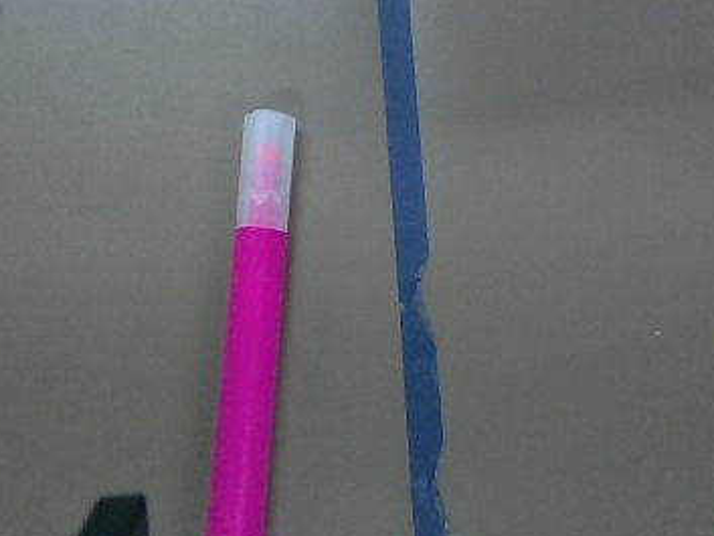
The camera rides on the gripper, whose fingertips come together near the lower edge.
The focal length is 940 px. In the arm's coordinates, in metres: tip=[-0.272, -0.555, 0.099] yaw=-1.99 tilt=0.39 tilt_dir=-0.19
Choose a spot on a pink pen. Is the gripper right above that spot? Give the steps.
Pink pen: at (249, 367)
Where the gripper would land: (441, 491)
Offset right in the image ≈ -0.053 m
Offset up in the image ≈ 0.035 m
Image right, in the arm's axes = (cos(yaw), sin(yaw)) = (cos(-1.99), sin(-1.99)) = (-0.407, -0.913)
Image up, in the arm's axes = (-sin(yaw), cos(yaw)) = (0.913, -0.407)
Move = offset right · image right + offset up · image up = -0.053 · (-0.407, -0.913) + 0.035 · (0.913, -0.407) = (0.054, 0.034) m
Target = tip + move = (-0.272, -0.555) + (0.054, 0.034) = (-0.218, -0.521) m
Length of the move = √(0.054² + 0.034²) = 0.064 m
Lined up (within 0.02 m)? 0.064 ≥ 0.02, so no
